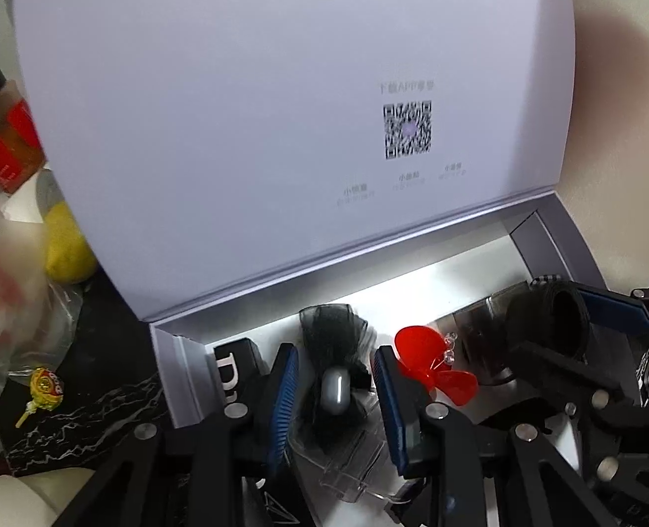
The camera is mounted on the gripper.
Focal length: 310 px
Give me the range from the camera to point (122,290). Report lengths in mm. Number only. 91
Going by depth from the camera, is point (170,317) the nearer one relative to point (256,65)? nope
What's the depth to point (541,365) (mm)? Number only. 95
